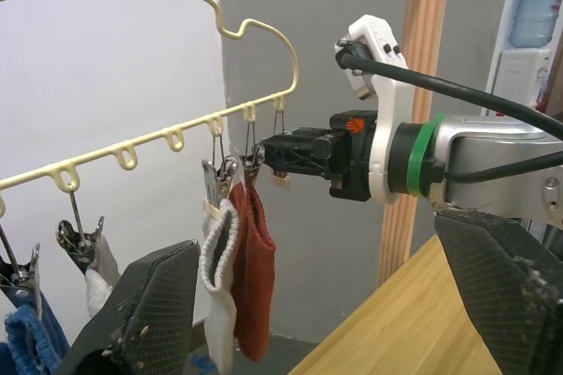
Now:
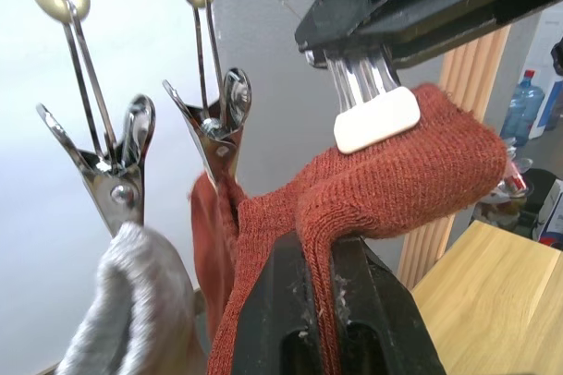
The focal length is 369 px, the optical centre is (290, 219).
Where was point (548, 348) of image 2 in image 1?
hidden
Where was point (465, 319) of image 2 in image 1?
[420, 298]
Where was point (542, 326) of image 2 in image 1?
hidden
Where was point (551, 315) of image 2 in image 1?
hidden
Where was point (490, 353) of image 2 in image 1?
[436, 318]
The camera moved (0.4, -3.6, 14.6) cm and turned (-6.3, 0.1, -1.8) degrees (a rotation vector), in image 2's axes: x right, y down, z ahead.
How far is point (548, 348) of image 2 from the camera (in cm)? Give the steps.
Same point in image 1: hidden, so can't triangulate
Estimated depth ≈ 31.0 cm
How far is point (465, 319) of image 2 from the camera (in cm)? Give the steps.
Same point in image 1: (420, 298)
Lens distortion: small
Without the rotation = (420, 298) rotated by (6.3, -0.1, 1.8) degrees = (415, 260)
Shift in y = 260 − 319 = -59 px
Pixels from centre = 260 − 219 = 41 px
Depth = (focal length × move down − pixels from centre × move ahead) / shift = (369 × (-3.6) − 41 × 14.6) / (-59) = (-1328.4 − 598.6) / (-59) = -1927 / (-59) = 32.7 cm
